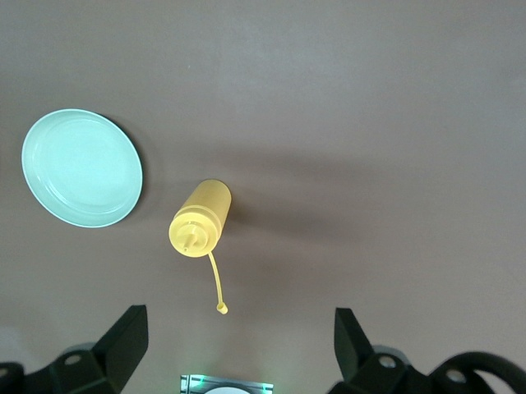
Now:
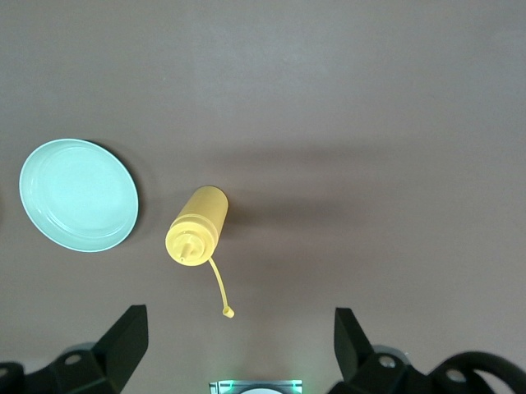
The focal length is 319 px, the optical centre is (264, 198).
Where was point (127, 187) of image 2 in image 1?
[133, 168]
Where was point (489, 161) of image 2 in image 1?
[488, 198]
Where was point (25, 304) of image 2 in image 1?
[6, 270]
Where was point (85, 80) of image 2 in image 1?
[109, 55]
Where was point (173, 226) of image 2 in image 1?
[178, 214]
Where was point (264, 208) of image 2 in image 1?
[266, 210]
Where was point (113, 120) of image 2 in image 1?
[130, 99]
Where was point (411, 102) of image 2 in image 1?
[425, 129]
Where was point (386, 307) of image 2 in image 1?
[368, 324]
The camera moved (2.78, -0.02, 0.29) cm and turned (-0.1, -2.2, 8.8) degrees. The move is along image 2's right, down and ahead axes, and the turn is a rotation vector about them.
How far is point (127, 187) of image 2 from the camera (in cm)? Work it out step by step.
Same point in image 1: (133, 168)
Lens distortion: small
With the camera's turn undone = (133, 168) rotated by (0.1, 2.2, -8.8) degrees = (144, 187)
Parallax in x = 144 - 127 = 17 px
Pixels from centre = 144 - 264 = -120 px
Depth = (focal length * move right - pixels from centre * move ahead) / parallax = (319 * 2.78 - (-120) * 0.29) / 17 = (886.82 - (-34.8)) / 17 = 921.62 / 17 = 54.2 cm
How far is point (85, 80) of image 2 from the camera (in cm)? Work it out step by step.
Same point in image 1: (109, 55)
Lens distortion: small
With the camera's turn undone = (109, 55) rotated by (0.1, 2.2, -8.8) degrees = (104, 81)
Parallax in x = 104 - 85 = 19 px
Pixels from centre = 104 - 264 = -160 px
Depth = (focal length * move right - pixels from centre * move ahead) / parallax = (319 * 2.78 - (-160) * 0.29) / 19 = (886.82 - (-46.4)) / 19 = 933.22 / 19 = 49.1 cm
